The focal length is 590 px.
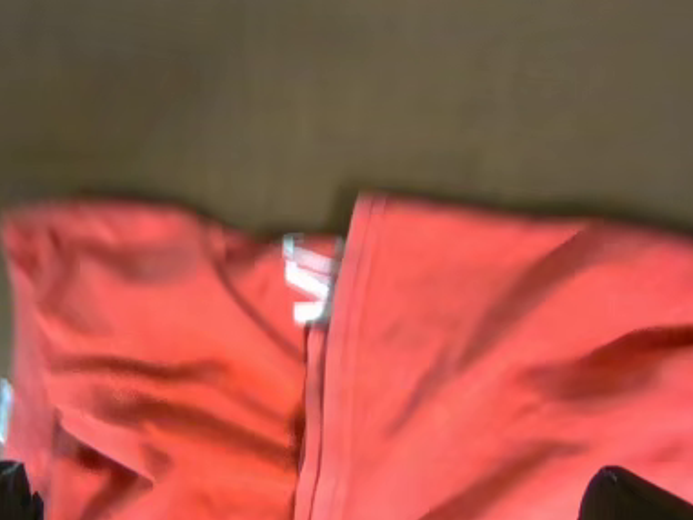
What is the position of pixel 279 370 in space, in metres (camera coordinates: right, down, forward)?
(-0.034, 0.055, 0.292)

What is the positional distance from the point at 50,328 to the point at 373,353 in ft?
0.556

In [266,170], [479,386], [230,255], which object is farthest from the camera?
[266,170]

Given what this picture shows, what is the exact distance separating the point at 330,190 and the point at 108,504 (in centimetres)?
19.9

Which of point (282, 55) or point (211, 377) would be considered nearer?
point (211, 377)

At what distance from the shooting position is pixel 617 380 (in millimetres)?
264

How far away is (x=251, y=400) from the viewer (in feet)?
0.953

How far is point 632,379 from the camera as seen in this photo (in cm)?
26.2

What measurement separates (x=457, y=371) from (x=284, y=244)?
4.20 inches

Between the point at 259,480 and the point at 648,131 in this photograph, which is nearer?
the point at 259,480

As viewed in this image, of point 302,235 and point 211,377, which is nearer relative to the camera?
point 211,377

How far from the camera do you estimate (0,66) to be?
36.6cm

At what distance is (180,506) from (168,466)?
2.2 centimetres

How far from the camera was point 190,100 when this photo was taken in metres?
0.345

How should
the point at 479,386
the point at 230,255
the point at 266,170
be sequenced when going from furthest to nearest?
the point at 266,170, the point at 230,255, the point at 479,386

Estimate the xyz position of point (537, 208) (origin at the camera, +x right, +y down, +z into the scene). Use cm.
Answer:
(9.8, -2.6, 31.2)

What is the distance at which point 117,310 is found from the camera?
0.295 metres

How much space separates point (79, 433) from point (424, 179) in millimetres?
224

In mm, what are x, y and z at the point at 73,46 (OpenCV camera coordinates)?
(-171, -134, 361)

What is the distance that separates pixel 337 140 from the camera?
0.330m

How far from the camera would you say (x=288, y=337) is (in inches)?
11.55

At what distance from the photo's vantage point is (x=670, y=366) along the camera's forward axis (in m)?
0.261
